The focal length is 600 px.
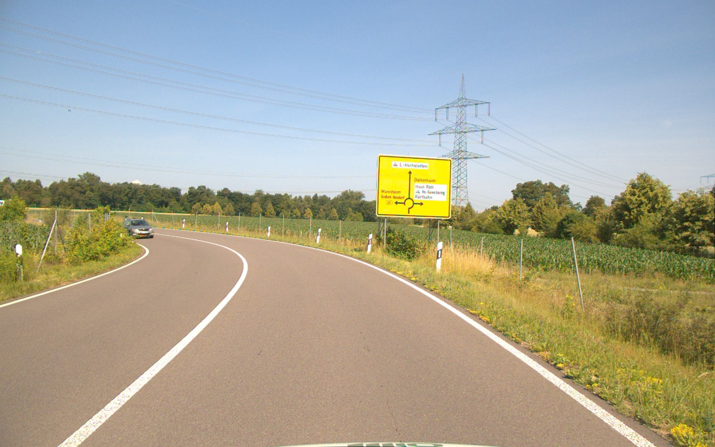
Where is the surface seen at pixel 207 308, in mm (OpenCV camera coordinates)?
(-2812, 1530, 10828)

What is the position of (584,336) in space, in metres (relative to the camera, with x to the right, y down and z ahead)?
(3.07, 1.54, 8.34)

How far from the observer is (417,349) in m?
7.33

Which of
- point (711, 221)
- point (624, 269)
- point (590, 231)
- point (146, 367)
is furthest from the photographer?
point (590, 231)

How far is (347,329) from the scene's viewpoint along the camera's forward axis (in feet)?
28.9

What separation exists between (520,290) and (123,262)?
15500mm

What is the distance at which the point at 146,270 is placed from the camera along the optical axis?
19783mm

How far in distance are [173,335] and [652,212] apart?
58944 mm

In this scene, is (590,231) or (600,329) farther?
(590,231)

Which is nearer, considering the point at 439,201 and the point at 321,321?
the point at 321,321

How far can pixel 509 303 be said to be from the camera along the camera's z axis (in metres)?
11.3

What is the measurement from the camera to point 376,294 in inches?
508

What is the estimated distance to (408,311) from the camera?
1045cm

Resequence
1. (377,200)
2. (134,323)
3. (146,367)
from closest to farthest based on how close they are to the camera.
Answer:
(146,367) < (134,323) < (377,200)

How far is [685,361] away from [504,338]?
2.21 metres

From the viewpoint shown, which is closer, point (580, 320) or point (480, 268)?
point (580, 320)

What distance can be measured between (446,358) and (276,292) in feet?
23.1

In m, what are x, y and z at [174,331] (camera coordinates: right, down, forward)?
(-2.67, 1.51, 8.50)

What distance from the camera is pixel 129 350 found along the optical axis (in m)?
7.33

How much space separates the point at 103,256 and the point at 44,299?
43.9ft

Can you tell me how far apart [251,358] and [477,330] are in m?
3.44

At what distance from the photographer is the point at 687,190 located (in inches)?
2011

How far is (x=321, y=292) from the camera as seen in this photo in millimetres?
13230
